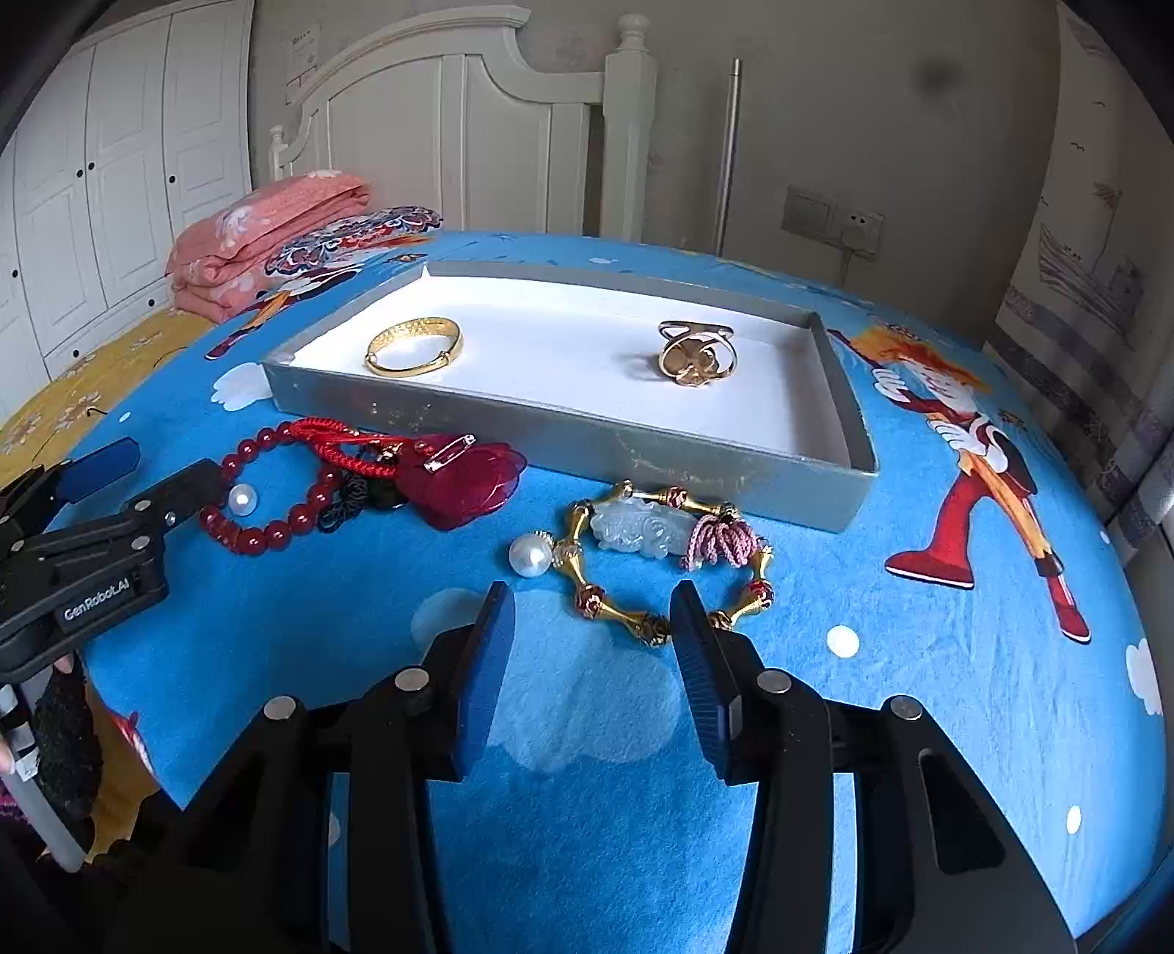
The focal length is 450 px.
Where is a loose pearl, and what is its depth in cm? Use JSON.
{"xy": [530, 556], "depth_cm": 14.1}
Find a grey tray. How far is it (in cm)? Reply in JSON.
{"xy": [514, 423], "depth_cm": 16.9}
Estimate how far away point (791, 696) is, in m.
0.07
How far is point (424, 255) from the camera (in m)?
0.43
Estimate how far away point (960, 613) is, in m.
0.13
